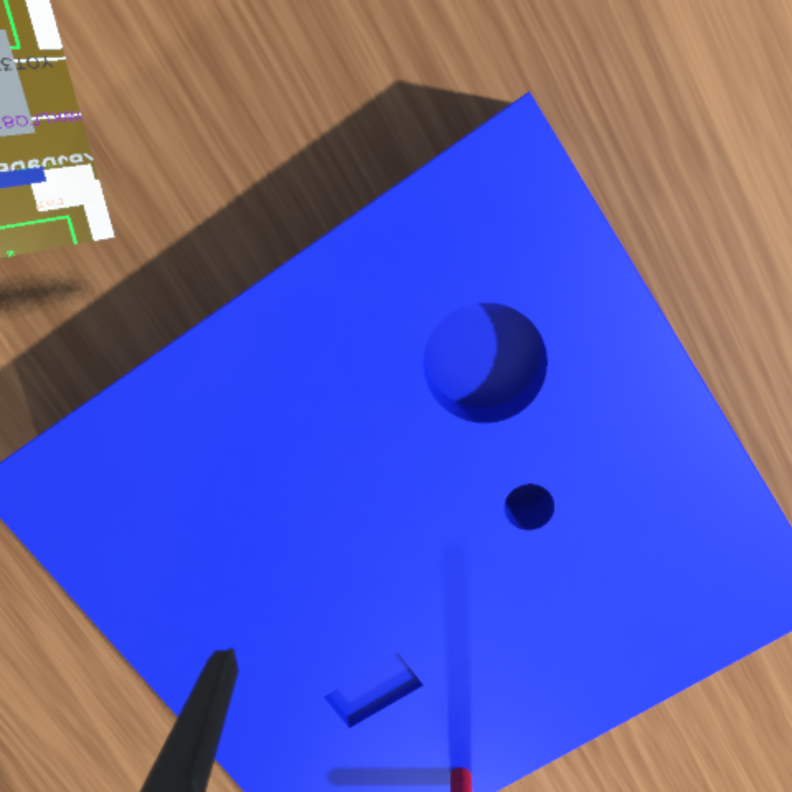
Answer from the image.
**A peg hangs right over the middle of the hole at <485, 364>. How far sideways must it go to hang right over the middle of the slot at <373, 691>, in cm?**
12

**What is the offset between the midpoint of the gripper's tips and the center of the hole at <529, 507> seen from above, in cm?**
5

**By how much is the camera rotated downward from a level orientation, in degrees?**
74

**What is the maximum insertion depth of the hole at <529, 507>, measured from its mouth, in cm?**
2

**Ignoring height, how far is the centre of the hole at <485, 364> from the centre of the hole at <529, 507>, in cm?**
5

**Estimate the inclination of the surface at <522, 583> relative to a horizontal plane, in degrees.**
0

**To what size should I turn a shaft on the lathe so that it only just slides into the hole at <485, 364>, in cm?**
4

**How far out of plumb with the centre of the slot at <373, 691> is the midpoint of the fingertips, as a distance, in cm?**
12

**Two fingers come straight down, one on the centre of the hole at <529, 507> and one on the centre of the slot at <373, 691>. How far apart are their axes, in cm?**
9

